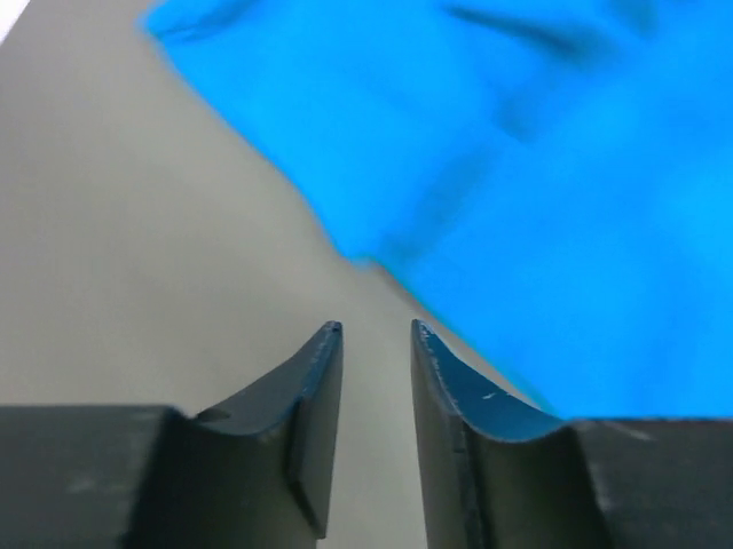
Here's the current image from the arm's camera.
Depth reading at the spot at pixel [447, 136] (cm)?
21.3
Quick one: depth of the spot at pixel [278, 304] (cm)?
24.9
How long would a straight line from the spot at pixel [194, 247] to the spot at pixel [447, 136] be (cm)?
15.8
Is the spot at pixel [340, 301] out past 33 centimeters from the camera? Return a boolean.
false
What's the camera's distance to the spot at pixel [194, 247] (cm)?
26.3
